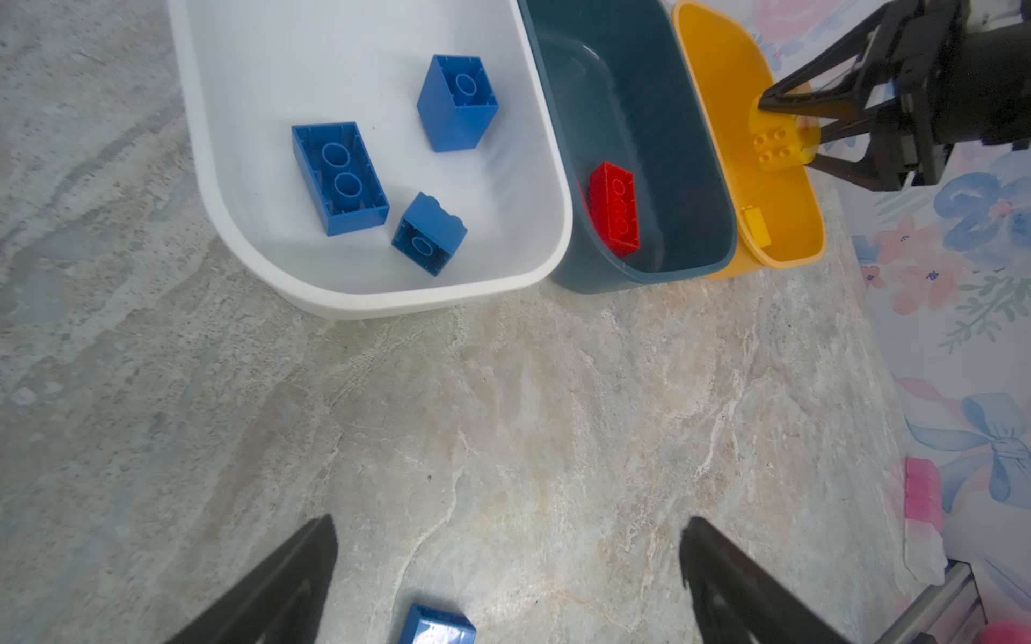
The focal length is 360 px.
1. If a pointer landed on the red lego at (x=614, y=202) when it was meant for the blue brick at (x=431, y=231), which direction would correct it, right or left?
left
2. Placing cropped thumbnails of the blue brick at (x=431, y=231) and the red lego at (x=614, y=202) side by side in their original left-to-right order, which would be at the right end, the red lego at (x=614, y=202) or the blue brick at (x=431, y=231)?
the red lego
